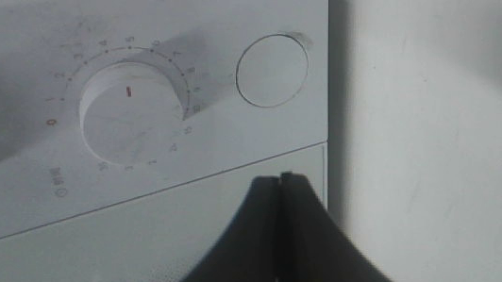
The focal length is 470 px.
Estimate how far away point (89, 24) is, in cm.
17.2
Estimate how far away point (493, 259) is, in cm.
17.1
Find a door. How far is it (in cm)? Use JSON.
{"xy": [89, 276], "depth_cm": 21.5}
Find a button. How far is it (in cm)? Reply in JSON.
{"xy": [272, 71], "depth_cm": 21.1}
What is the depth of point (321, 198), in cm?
25.5
